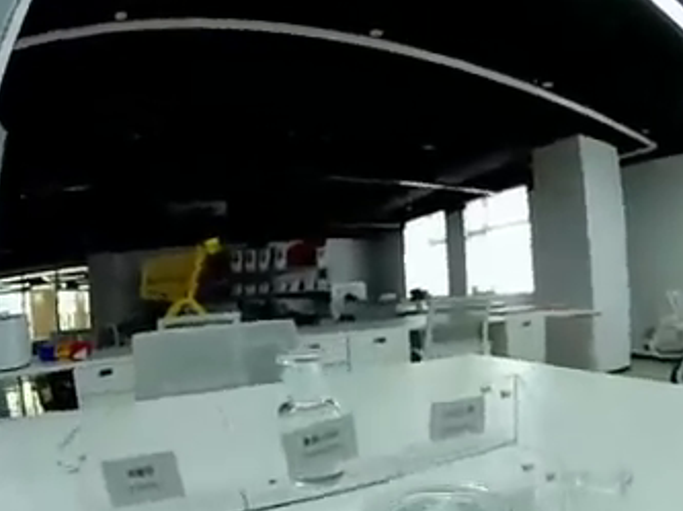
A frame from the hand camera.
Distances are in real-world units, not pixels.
**How far would I have to move to get from pixel <548, 487> to pixel <425, 261> in a straight line?**
roughly 536 centimeters

**How far would I have to move to get from pixel <632, 278> to pixel <618, 304> in a straight line?**
roughly 105 centimeters

**How far would I have to move to get from pixel <275, 296> to pixel <253, 360> in a straight line?**
roughly 429 centimeters

**Depth-wise, how much farther is pixel <632, 278> than pixel <253, 360>?**
roughly 319 centimeters

**Where along the depth axis is pixel <275, 296>, counting from the camera?**
roughly 532 centimeters

**So how far away from us is pixel <548, 487> in this picture?**
roughly 26 centimeters

